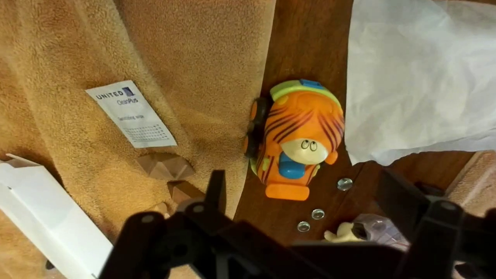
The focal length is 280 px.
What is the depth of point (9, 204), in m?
0.264
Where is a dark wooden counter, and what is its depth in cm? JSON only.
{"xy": [310, 43], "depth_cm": 27.2}
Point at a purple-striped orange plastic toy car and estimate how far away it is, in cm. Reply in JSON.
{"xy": [296, 120], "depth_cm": 25.5}
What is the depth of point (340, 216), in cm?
42.4
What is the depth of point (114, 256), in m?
0.089
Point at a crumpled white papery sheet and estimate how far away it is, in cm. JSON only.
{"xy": [418, 85], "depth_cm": 29.1}
